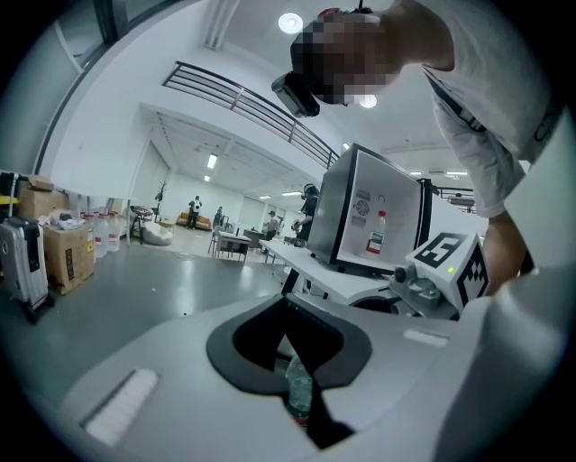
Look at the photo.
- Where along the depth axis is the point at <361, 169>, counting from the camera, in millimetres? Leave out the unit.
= 552
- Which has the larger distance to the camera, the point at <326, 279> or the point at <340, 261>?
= point at <340, 261>
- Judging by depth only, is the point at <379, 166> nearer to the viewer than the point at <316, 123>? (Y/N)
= Y.
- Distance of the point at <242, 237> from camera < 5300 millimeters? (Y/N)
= Y.
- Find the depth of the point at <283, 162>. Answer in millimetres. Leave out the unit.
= 3028
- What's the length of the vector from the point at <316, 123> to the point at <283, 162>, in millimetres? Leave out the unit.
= 2166
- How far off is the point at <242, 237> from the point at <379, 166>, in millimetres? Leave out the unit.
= 2689
